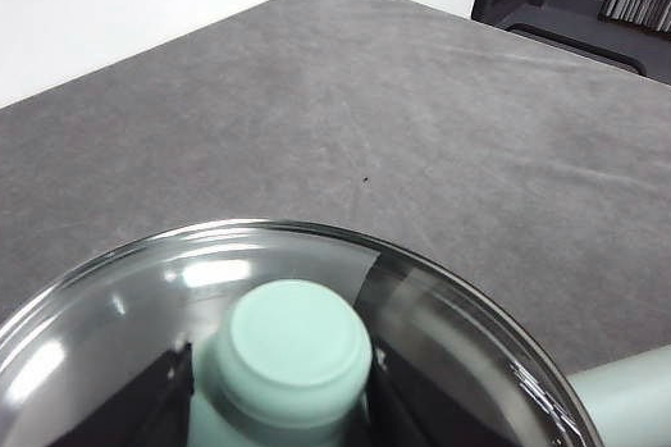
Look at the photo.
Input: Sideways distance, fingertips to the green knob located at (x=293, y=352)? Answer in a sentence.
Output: Compared with the fingertips, the green knob located at (x=293, y=352) sits off to the side by 0.2cm right.
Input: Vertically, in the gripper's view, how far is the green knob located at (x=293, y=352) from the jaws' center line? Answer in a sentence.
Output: The gripper's vertical error to the green knob located at (x=293, y=352), expressed in its own frame, is 0.9cm up.
